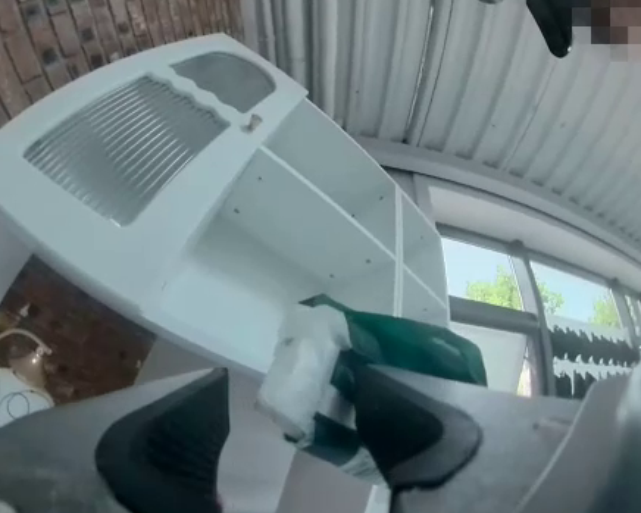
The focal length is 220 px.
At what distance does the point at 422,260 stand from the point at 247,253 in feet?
2.035

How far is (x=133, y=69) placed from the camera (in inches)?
8.37

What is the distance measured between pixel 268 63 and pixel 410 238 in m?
0.742

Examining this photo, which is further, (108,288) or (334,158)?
(334,158)

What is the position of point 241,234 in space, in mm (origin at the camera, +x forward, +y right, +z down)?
(534, -197, -56)

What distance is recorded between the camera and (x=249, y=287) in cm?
50.3

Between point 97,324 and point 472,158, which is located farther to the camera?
point 472,158

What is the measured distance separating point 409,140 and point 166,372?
6.294 feet

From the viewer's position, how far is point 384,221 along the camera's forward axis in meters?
0.633

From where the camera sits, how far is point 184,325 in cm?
19.9

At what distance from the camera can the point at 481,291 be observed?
1350 millimetres

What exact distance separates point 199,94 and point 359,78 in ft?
4.376

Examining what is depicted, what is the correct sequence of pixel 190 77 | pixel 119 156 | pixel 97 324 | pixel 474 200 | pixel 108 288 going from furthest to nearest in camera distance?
pixel 474 200 > pixel 97 324 > pixel 190 77 > pixel 119 156 > pixel 108 288

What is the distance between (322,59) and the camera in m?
0.853

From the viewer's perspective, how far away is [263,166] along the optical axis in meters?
0.376

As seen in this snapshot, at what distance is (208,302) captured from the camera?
1.407 ft

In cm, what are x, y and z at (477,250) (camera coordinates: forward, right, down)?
(154.4, 118.0, -4.2)

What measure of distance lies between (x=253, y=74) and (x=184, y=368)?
960 millimetres

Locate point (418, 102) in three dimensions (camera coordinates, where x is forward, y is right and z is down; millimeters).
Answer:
(1244, 661, -986)

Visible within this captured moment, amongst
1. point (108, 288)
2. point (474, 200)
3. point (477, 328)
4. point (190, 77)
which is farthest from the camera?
point (474, 200)

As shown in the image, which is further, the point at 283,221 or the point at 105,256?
the point at 283,221

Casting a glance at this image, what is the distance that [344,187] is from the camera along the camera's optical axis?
0.727 m

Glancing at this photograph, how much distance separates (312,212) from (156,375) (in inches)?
32.32
